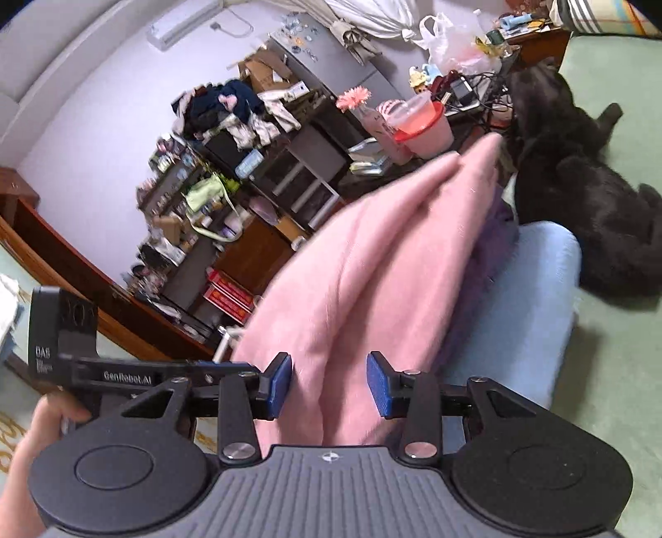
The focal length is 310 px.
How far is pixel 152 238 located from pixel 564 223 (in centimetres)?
233.4

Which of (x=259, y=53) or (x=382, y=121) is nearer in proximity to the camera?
(x=382, y=121)

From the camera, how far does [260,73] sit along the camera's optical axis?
5.901 ft

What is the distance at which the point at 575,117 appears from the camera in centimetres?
28.3

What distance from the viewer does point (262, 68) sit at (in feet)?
5.890

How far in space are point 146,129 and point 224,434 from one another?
2665mm

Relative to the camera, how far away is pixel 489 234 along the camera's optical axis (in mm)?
199

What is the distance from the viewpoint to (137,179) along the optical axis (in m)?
1.953

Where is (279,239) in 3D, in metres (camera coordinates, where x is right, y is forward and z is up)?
(-0.389, 2.168, 0.350)

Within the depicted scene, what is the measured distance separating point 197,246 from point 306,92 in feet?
4.515

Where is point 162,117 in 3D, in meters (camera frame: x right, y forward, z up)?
(-1.362, 1.906, 1.356)

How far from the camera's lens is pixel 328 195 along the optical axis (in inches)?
91.37

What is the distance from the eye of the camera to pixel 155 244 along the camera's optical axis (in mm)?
1954

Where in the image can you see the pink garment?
(372,257)

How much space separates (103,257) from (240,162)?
135.6cm

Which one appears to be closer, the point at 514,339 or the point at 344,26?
the point at 514,339

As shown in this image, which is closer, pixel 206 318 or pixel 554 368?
pixel 554 368

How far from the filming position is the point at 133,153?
6.188 feet
